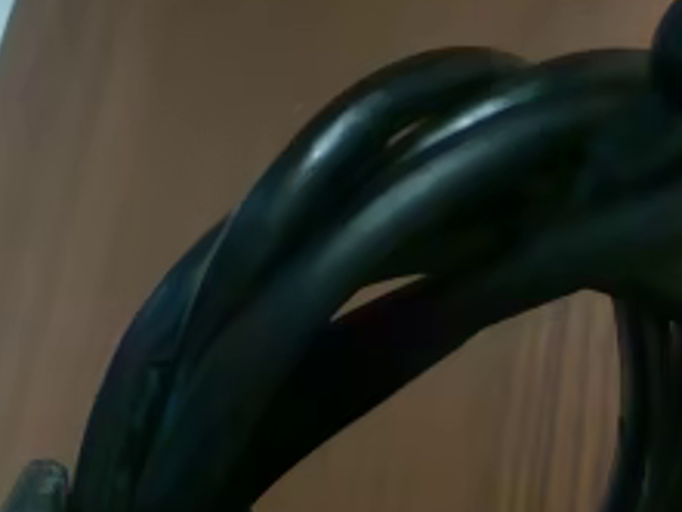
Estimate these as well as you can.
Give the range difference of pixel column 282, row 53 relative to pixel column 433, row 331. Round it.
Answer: 19 in.
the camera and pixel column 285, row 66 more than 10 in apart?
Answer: Yes.
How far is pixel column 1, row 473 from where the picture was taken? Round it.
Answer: 21 in.
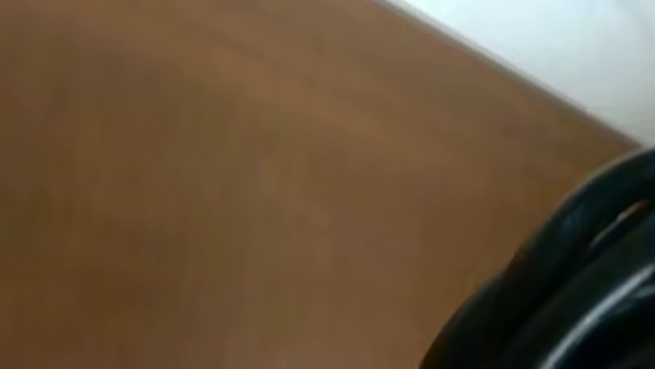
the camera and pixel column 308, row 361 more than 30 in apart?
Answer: No.
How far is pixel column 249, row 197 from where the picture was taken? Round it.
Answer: 19 in.
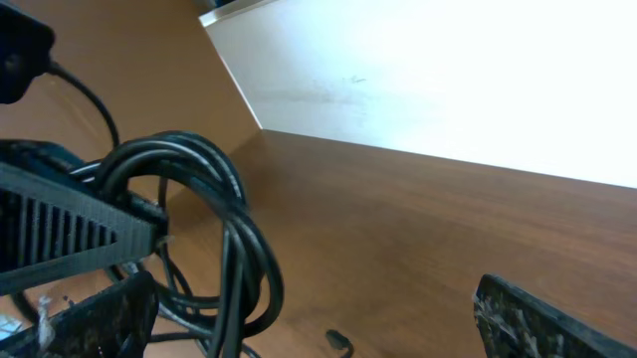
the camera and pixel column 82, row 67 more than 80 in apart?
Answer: No.
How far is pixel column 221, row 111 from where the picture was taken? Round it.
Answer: 41 in.
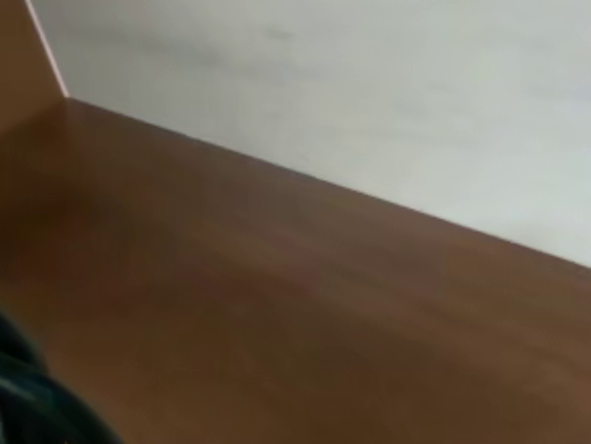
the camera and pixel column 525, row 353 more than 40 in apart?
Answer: No.
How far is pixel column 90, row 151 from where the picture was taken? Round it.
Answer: 36 in.
